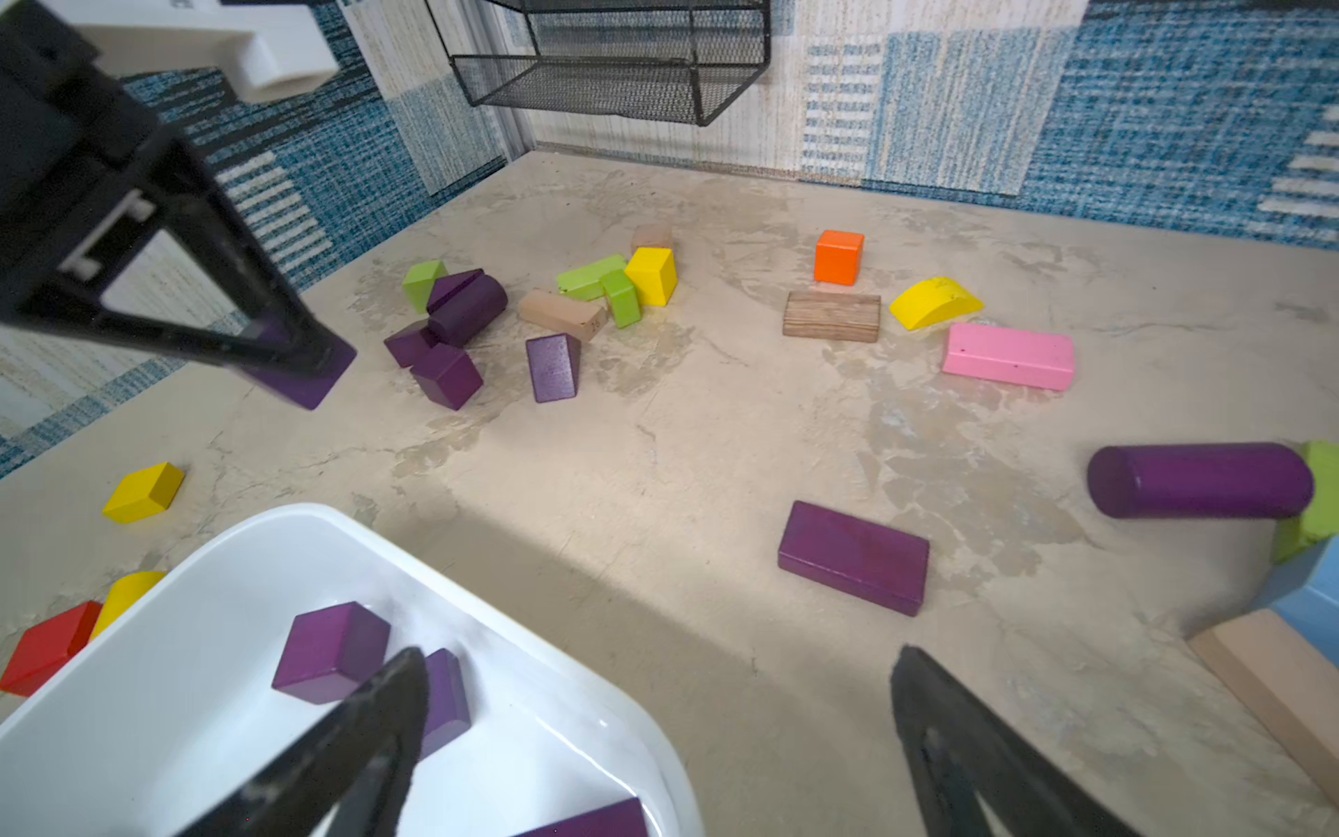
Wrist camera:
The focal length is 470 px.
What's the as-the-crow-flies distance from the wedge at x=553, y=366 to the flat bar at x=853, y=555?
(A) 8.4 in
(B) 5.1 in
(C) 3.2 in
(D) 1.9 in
A
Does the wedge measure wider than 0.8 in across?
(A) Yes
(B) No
A
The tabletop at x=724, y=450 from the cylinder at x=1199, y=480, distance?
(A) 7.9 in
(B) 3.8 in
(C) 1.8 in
A
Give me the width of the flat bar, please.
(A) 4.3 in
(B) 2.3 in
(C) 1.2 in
C
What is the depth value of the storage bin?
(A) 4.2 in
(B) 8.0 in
B
